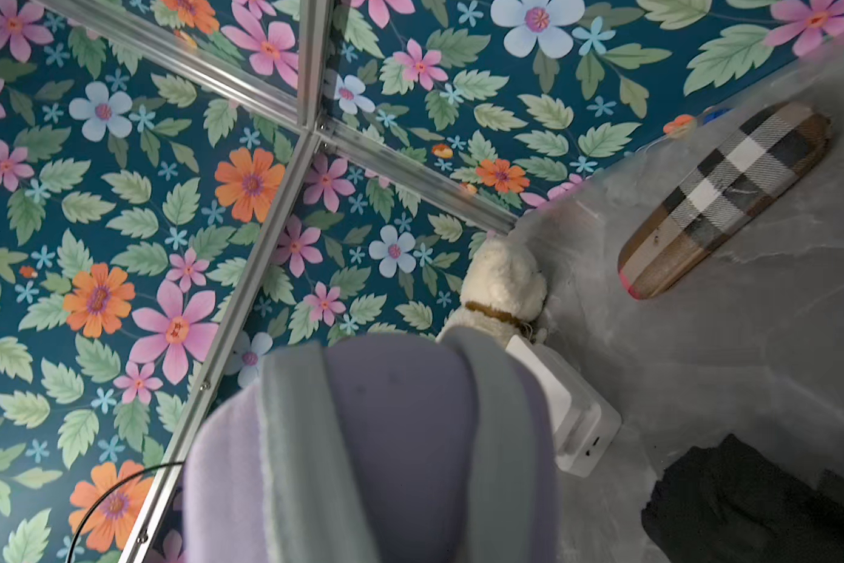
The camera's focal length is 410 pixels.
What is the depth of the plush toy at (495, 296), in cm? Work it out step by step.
Physical size: about 10.0 cm
Edges: (463, 282), (538, 315)
Size in the image = sqrt((538 - 463)^2 + (315 - 282)^2) = 82 px
Distance = focal length * physical size / size in the image = 410 * 10.0 / 82 = 50.0 cm
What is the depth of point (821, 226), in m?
0.26
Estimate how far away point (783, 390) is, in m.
0.25
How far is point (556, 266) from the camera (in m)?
0.54
